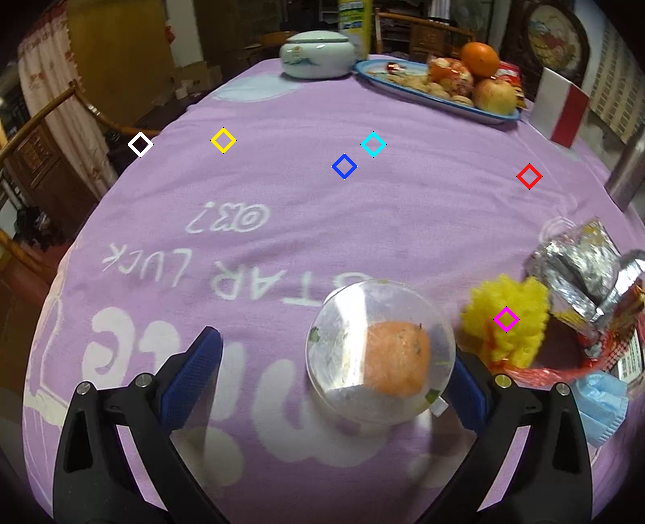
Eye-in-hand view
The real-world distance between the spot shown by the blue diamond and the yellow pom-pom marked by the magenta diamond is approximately sixteen centimetres.
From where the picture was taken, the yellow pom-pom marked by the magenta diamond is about eight centimetres away.
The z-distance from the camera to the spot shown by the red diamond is nineteen centimetres.
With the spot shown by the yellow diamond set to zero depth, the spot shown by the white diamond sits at thirty-eight centimetres.
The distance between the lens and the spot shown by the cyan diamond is twenty-one centimetres.
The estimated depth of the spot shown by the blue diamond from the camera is nineteen centimetres.
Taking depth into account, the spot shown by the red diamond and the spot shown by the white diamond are ninety-eight centimetres apart.
